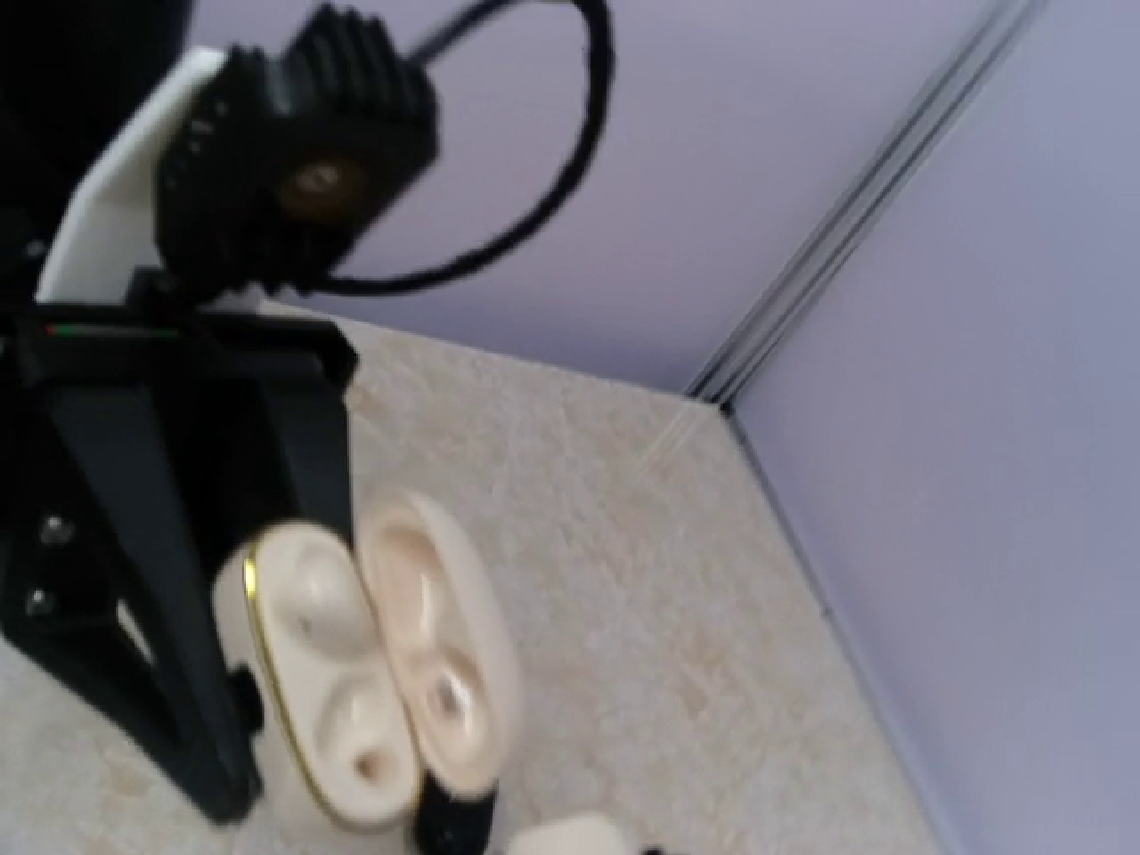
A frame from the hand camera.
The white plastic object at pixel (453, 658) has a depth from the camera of 15 centimeters.
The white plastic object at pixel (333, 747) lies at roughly 14 centimeters from the camera.
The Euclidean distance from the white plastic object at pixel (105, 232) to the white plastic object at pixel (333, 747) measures 11 centimeters.
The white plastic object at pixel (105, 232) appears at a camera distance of 16 centimeters.
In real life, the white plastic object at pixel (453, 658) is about 5 centimeters long.
